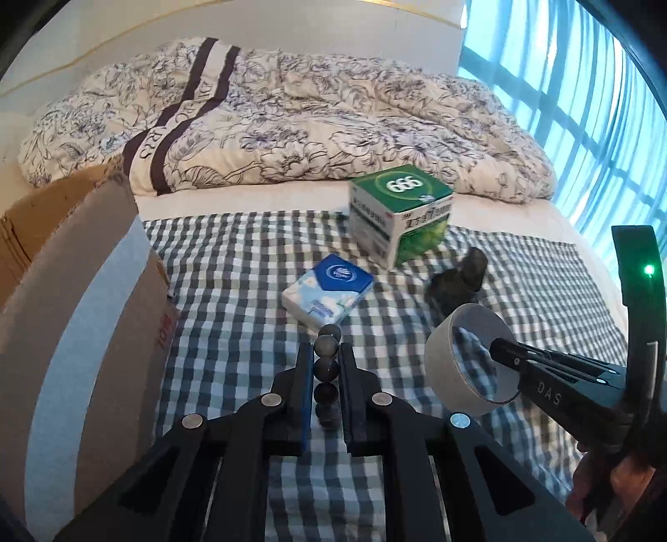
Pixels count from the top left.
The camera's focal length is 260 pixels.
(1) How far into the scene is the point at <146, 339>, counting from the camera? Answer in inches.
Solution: about 5.5 in
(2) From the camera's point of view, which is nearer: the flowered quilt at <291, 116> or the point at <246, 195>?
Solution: the point at <246, 195>
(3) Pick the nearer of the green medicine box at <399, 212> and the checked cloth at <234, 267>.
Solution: the green medicine box
